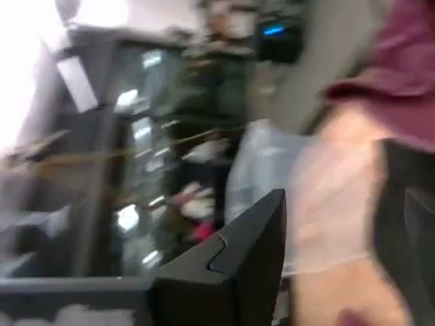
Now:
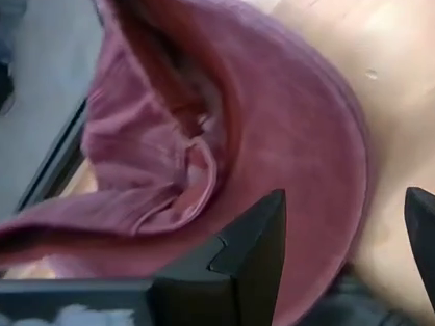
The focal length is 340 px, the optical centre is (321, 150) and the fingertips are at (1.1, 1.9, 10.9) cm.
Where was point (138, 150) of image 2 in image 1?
[399, 61]
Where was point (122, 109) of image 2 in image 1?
[396, 34]
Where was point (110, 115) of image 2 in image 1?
[388, 39]
